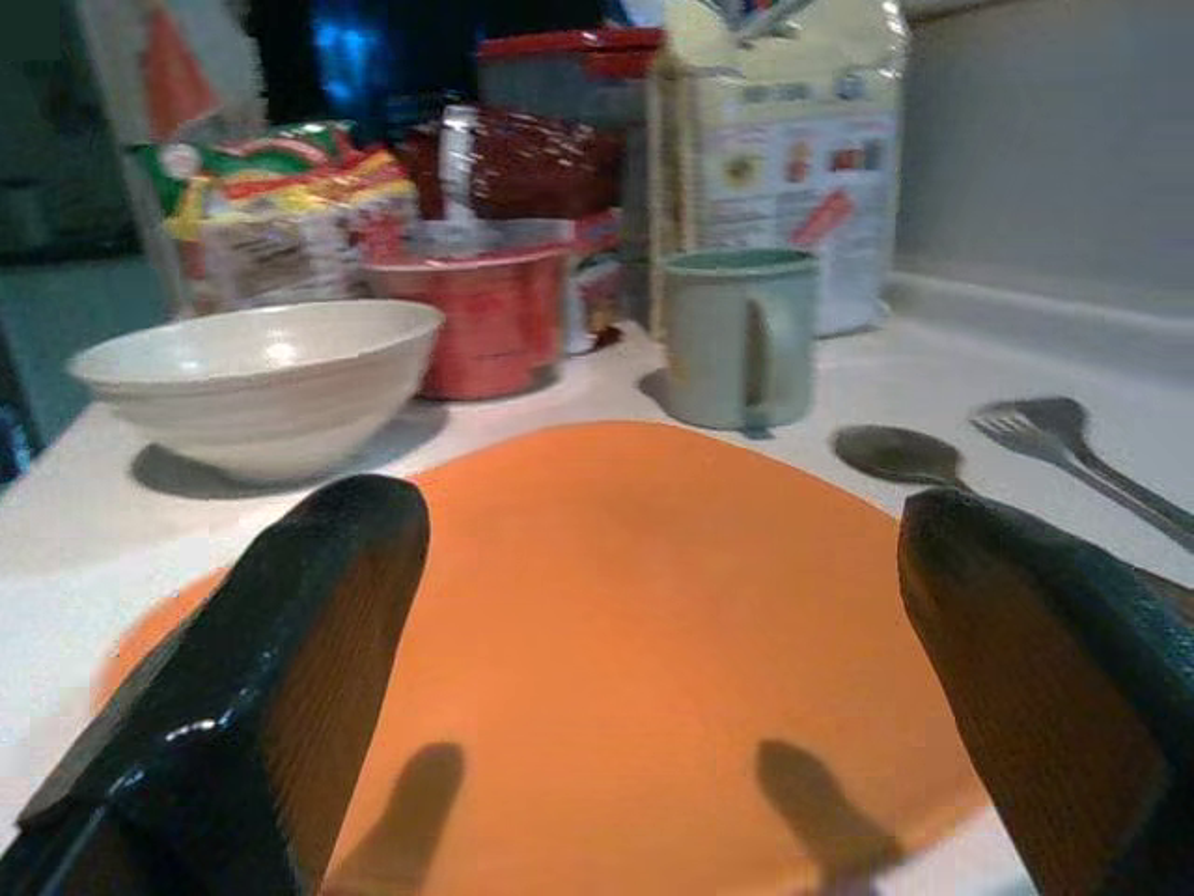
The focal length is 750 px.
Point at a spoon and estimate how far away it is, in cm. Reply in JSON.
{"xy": [885, 452], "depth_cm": 33.8}
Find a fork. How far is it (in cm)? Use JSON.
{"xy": [1038, 428], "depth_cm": 32.8}
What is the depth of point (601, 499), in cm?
30.4
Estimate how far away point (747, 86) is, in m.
0.459
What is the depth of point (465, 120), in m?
0.527
